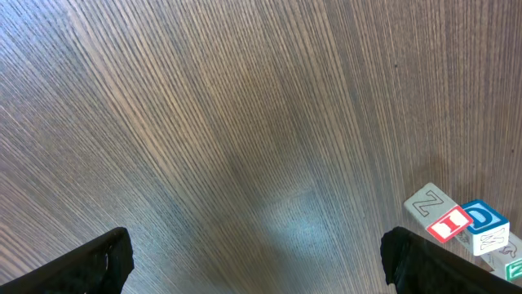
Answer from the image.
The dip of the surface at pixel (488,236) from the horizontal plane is 2 degrees.
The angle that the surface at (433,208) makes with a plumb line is 3 degrees.
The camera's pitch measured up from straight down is 28 degrees.
